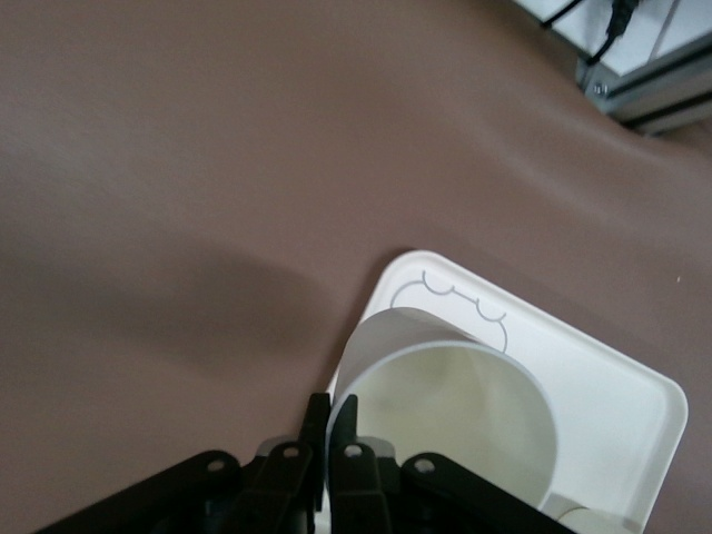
camera depth of the tray at <601, 379> - 36.1 cm
the surface at <248, 139> → the surface at <378, 309> length - 14.8 cm
nearer to lens (the surface at <130, 116> / the surface at <561, 68>) - the surface at <130, 116>
closest to lens, the surface at <248, 139> or the surface at <563, 474> - the surface at <248, 139>
